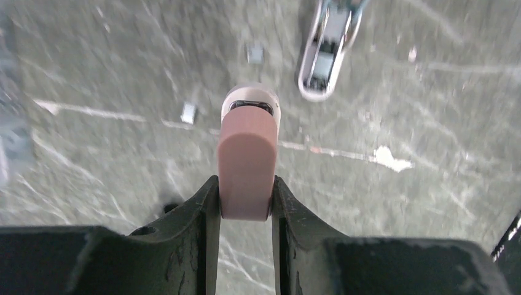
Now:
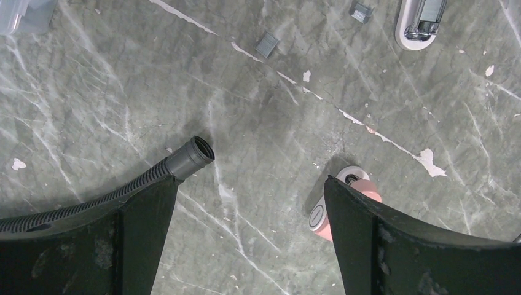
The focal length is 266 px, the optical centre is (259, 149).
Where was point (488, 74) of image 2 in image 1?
[412, 59]
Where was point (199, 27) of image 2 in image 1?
[133, 120]
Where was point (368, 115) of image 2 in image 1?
[306, 139]
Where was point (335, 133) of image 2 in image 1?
[282, 162]
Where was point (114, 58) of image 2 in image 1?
[86, 163]
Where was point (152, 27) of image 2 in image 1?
[100, 133]
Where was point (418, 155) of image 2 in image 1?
[374, 155]
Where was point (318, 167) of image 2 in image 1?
hidden
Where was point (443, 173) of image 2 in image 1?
[409, 164]
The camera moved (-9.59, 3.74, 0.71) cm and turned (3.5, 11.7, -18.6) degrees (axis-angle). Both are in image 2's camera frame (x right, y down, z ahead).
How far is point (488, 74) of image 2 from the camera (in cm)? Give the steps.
In image 1: (412, 59)
Lens distortion: small
Without the rotation = (412, 59) rotated by (-3.5, -11.7, 18.6) degrees = (361, 123)
Parallax in x = 361 - 488 = -127 px
Pixels from centre = 361 - 259 = 102 px
Depth = (focal length * move right - pixels from centre * move ahead) / parallax = (266 * (-9.59) - 102 * 0.71) / (-127) = (-2550.94 - 72.42) / (-127) = -2623.36 / (-127) = 20.7 cm
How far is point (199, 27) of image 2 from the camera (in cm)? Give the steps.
In image 1: (133, 120)
Lens distortion: small
Without the rotation = (133, 120) rotated by (-3.5, -11.7, 18.6) degrees = (77, 81)
Parallax in x = 77 - 199 = -122 px
Pixels from centre = 77 - 259 = -182 px
Depth = (focal length * move right - pixels from centre * move ahead) / parallax = (266 * (-9.59) - (-182) * 0.71) / (-122) = (-2550.94 - (-129.22)) / (-122) = -2421.72 / (-122) = 19.9 cm
